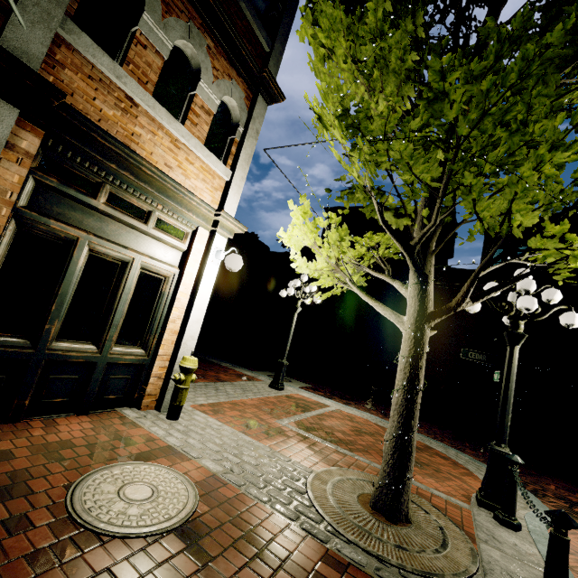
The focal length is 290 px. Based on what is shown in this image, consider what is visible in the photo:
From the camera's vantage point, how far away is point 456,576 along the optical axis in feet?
8.38

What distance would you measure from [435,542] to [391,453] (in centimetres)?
86

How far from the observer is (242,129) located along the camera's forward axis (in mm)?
5363

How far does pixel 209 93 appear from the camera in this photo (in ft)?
15.2

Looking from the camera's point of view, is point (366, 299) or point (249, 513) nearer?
point (249, 513)

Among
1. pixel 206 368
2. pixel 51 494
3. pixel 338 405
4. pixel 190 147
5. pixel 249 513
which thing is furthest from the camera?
pixel 206 368

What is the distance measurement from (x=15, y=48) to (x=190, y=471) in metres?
4.46

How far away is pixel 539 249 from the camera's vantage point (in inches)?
101

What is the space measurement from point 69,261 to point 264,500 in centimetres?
350

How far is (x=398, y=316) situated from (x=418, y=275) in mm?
576

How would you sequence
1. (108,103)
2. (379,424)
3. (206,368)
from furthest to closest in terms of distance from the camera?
1. (206,368)
2. (379,424)
3. (108,103)

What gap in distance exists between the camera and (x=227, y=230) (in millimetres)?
5148

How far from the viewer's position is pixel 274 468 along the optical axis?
371 cm

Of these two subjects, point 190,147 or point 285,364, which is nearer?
point 190,147

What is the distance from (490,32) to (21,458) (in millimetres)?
5932

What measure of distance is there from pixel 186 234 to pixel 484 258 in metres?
4.23

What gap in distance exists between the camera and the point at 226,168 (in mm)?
5098

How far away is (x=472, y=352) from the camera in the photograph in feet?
15.9

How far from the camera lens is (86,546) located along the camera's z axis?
1.96 metres

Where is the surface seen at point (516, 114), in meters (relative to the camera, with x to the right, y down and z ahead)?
(1.61, -1.24, 2.05)

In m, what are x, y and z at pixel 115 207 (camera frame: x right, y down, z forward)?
(-2.32, -1.09, 3.86)

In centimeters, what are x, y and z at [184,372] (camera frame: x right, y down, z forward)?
(-161, 129, 446)

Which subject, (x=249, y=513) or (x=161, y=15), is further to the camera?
(x=161, y=15)
